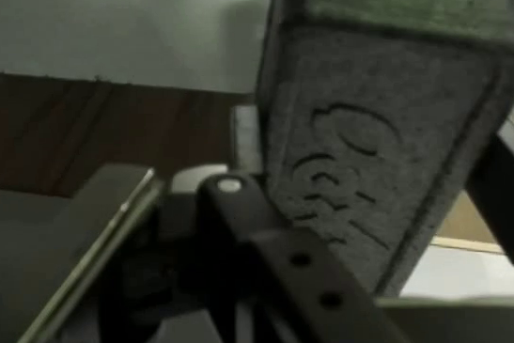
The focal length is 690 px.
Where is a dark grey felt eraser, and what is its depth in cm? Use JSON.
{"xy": [397, 55], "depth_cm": 12.8}
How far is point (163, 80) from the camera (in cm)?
25.5
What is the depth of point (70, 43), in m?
0.256
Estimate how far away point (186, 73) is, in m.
0.254
